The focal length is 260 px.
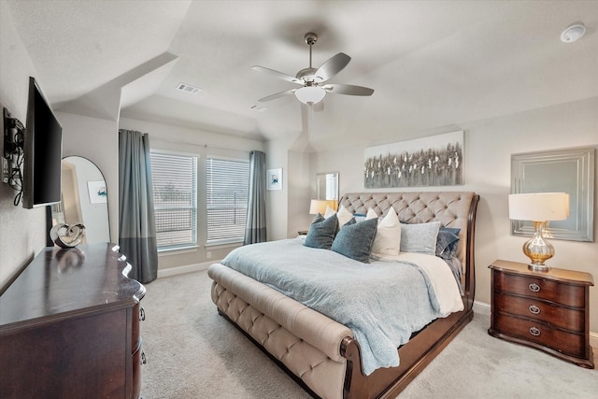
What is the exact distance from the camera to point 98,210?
3354 millimetres

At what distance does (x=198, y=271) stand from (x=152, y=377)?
2886mm

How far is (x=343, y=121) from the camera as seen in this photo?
170 inches

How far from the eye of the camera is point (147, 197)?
4199mm

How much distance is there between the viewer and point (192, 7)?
2119 mm

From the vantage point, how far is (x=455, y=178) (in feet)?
11.4

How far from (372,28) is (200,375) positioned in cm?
327

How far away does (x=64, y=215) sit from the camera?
2.93 metres

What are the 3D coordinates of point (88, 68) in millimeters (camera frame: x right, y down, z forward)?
(-1859, -1154, 2330)

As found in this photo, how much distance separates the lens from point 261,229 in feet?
18.2

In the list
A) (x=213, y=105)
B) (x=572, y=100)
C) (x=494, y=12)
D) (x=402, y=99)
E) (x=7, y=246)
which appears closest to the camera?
(x=7, y=246)

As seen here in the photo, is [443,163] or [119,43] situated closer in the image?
[119,43]

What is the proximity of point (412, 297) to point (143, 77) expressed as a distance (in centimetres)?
350

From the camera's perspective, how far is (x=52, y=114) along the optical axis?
188 centimetres

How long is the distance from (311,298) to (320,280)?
5.9 inches

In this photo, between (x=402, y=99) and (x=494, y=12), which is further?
(x=402, y=99)

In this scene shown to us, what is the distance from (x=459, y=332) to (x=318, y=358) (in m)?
1.89

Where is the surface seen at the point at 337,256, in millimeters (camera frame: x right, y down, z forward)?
(406, 596, 2762)

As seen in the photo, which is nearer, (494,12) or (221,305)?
(494,12)

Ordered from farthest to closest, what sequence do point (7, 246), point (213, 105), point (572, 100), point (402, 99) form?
1. point (213, 105)
2. point (402, 99)
3. point (572, 100)
4. point (7, 246)

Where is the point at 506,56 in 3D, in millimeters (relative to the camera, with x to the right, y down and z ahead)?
(1970, -1354, 2502)

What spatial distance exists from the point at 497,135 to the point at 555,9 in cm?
140

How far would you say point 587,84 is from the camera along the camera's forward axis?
2.47m
